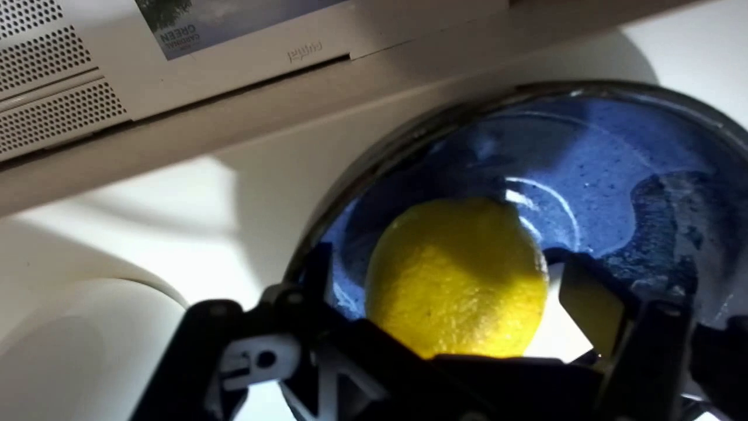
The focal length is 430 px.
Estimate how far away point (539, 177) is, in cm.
18.1
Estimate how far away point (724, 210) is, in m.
0.154
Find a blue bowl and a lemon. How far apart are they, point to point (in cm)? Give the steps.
Blue bowl: at (611, 155), depth ≈ 17.0 cm
Lemon: at (458, 273), depth ≈ 14.5 cm
Offset across the image ≈ 7.8 cm
Depth offset = 17.0 - 14.5 = 2.5 cm
Straight-line distance = √(offset across the image² + depth offset²) = √(7.8² + 2.5²) = 8.2 cm
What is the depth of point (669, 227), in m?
0.177
